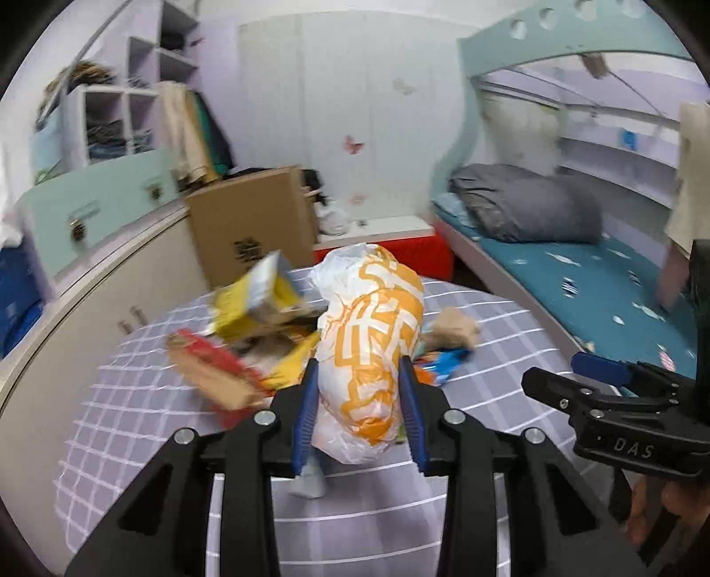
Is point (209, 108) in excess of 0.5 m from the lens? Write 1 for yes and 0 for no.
1
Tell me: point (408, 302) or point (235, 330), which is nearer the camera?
Point (408, 302).
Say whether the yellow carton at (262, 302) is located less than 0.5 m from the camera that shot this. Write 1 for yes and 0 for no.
1
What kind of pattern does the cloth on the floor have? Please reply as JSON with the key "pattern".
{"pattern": "grid of white lines"}
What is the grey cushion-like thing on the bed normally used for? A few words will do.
Resting your head
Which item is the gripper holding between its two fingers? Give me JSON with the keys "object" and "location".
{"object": "white plastic bag with orange printing", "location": "between the gripper's fingers"}
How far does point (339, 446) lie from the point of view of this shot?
0.104 m.
